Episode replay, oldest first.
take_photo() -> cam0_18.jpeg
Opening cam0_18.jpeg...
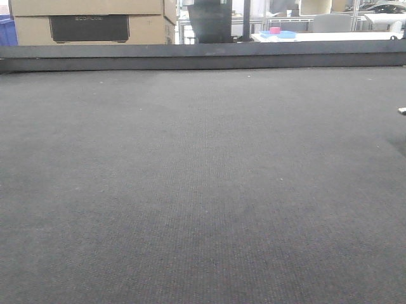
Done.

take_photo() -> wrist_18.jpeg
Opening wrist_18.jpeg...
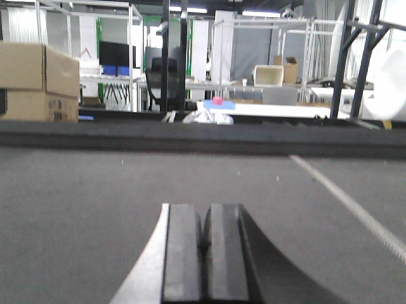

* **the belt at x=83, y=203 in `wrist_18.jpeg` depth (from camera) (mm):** 603
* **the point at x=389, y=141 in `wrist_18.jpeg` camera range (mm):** 1031
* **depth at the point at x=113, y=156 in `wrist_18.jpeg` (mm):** 906
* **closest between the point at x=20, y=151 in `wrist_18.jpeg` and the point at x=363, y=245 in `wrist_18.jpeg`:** point at x=363, y=245 in `wrist_18.jpeg`
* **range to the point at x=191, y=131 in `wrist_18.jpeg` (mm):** 992
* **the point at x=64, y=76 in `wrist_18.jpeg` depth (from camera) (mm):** 1046
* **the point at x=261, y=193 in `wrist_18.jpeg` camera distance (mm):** 674
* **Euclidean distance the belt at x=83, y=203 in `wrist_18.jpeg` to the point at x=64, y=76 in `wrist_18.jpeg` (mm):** 600
